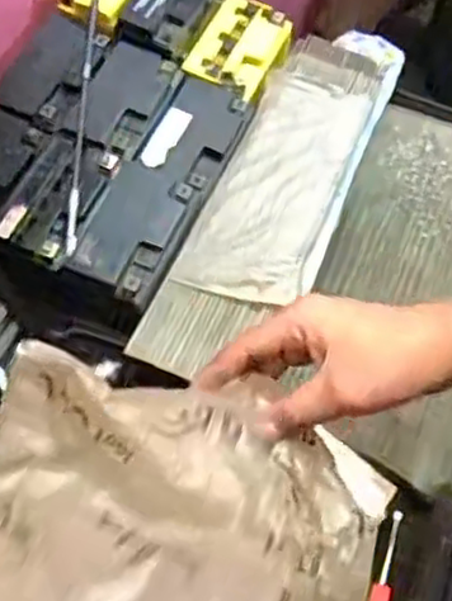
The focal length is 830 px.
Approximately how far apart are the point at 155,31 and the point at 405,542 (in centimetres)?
47.3

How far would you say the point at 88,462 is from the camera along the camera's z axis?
1.386 ft

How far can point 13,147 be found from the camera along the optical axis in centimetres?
70.7

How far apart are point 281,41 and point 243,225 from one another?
7.81 inches

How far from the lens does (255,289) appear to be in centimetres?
66.0

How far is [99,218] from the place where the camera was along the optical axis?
67.1 cm

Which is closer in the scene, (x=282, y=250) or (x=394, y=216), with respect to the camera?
(x=282, y=250)

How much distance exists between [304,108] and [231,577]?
45.6cm

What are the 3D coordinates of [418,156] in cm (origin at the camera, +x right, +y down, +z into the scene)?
(19.0, -14.1, 79.6)

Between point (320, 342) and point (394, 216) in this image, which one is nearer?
point (320, 342)

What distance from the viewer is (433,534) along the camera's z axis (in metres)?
0.640

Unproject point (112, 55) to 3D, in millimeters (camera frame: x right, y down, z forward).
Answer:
(-104, -223, 738)

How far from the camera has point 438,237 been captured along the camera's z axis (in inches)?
29.89

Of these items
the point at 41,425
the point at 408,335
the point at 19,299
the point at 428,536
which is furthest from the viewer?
the point at 19,299

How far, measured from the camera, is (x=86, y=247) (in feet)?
2.168

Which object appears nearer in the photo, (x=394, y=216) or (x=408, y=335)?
(x=408, y=335)

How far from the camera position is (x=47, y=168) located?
0.688 metres

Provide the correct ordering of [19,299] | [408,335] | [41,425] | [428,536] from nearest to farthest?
[41,425]
[408,335]
[428,536]
[19,299]

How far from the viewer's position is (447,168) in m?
0.791

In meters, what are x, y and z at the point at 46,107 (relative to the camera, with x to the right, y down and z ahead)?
(-0.156, -0.168, 0.716)

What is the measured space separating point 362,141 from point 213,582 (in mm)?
463

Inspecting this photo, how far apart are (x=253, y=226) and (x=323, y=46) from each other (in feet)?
0.665

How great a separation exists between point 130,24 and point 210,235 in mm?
209
